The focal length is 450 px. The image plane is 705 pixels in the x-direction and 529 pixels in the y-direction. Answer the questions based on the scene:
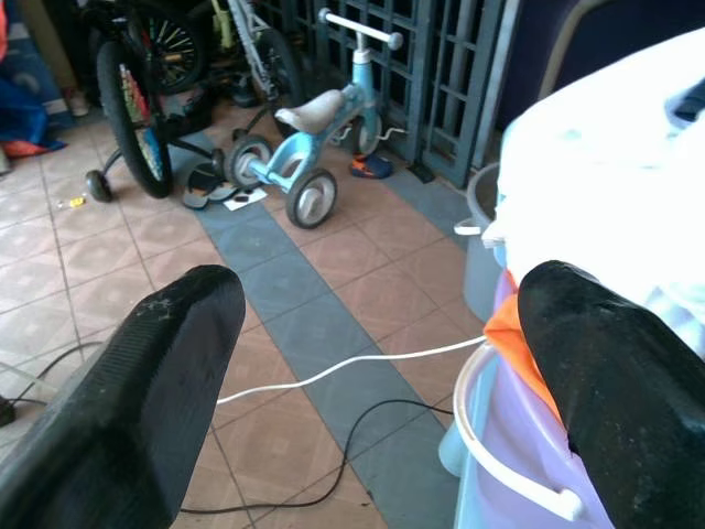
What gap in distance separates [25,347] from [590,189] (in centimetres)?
122.2

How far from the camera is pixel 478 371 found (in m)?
0.398

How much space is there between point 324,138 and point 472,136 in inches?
16.70

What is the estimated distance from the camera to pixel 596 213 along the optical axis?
0.246 metres

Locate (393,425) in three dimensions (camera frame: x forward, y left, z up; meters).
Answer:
(0.892, -0.073, -0.321)

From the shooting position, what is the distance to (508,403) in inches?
11.19

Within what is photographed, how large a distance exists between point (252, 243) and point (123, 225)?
414mm

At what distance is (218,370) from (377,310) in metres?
1.002

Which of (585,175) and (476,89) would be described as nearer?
(585,175)

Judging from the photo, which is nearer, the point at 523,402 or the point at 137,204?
the point at 523,402

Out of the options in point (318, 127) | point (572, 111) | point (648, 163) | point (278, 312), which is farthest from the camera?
point (318, 127)

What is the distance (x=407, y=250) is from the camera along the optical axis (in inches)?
48.33

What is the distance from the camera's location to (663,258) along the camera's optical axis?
199mm

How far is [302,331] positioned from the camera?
1.047m

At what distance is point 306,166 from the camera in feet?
4.251

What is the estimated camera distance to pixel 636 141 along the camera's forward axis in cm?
24.5

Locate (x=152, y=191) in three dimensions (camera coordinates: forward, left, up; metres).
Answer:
(1.276, 0.586, 0.211)

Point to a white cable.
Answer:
(355, 358)
